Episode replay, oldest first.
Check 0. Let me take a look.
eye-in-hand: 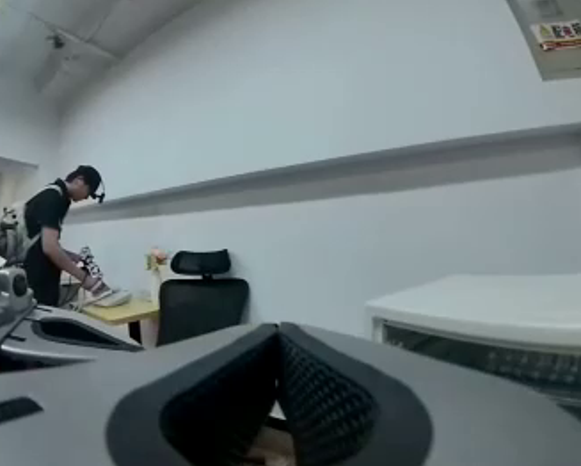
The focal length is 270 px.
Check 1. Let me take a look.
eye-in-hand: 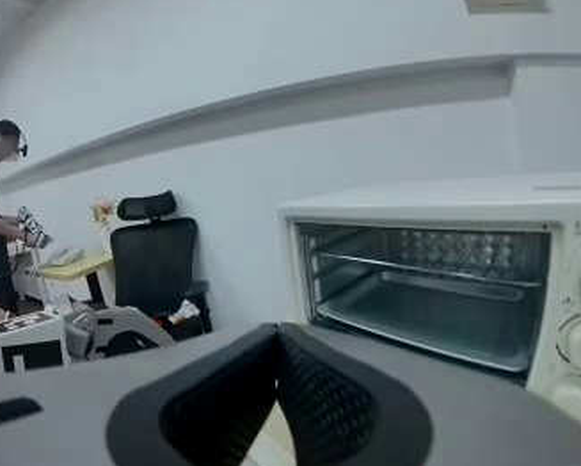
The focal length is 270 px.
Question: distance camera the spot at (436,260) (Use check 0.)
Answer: Relative to the camera, the spot at (436,260) sits at a depth of 3.7 feet.

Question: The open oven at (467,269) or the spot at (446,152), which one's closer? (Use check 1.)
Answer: Out of the spot at (446,152) and the open oven at (467,269), closest to the camera is the open oven at (467,269).

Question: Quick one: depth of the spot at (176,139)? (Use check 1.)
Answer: Seen from the camera, the spot at (176,139) lies at a depth of 4.7 feet.

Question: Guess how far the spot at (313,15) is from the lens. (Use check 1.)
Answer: The spot at (313,15) has a depth from the camera of 3.2 feet.

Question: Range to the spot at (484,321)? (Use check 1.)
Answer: The camera depth at the spot at (484,321) is 1.1 feet.

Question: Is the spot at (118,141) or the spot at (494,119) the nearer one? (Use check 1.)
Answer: When the spot at (118,141) and the spot at (494,119) are compared by distance to the camera, the closer is the spot at (494,119).

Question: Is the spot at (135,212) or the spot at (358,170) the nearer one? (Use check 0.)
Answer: Comparing the spot at (135,212) and the spot at (358,170), the smaller distance from the camera belongs to the spot at (358,170).

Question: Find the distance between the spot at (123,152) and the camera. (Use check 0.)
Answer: The spot at (123,152) has a depth from the camera of 6.5 feet.

